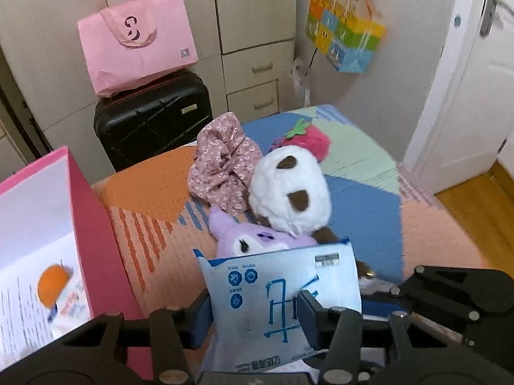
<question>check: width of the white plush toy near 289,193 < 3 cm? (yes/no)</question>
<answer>no</answer>
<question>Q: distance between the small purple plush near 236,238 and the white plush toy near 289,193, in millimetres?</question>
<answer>58 mm</answer>
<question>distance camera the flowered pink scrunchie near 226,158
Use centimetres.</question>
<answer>29.6 cm</answer>
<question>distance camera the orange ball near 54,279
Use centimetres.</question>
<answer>21.7 cm</answer>
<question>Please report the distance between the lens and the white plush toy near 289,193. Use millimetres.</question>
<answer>230 mm</answer>
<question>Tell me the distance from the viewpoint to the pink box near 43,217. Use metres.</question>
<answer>0.242 m</answer>
